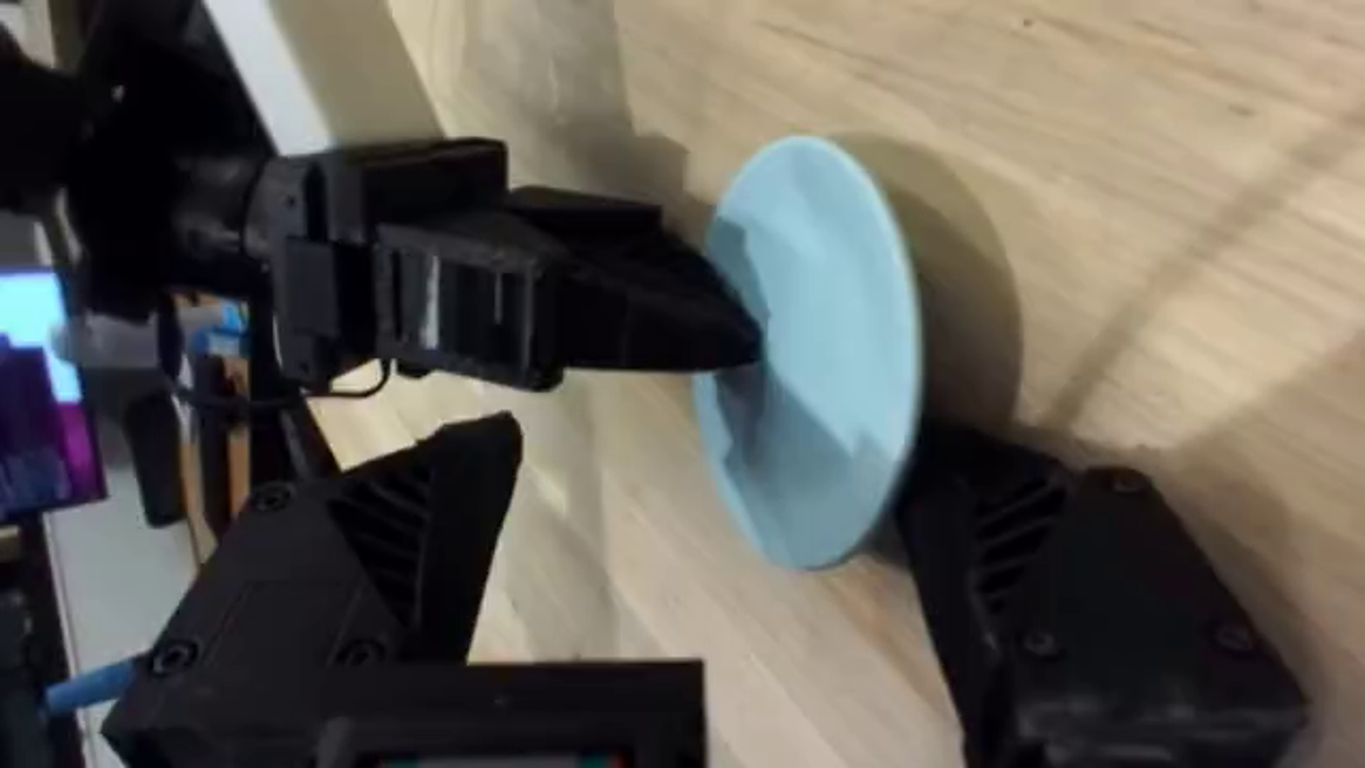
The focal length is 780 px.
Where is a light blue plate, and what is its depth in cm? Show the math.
Location: (807, 417)
Opposite edges: (809, 137), (809, 566)
Size in the image = 566 − 137 = 429 px
Real size ≈ 10.8 cm
Depth = focal length × real size / size in the image = 780 × 10.8 / 429 = 19.6 cm
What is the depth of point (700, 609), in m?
0.29
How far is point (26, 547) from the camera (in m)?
2.13
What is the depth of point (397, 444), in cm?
52.6
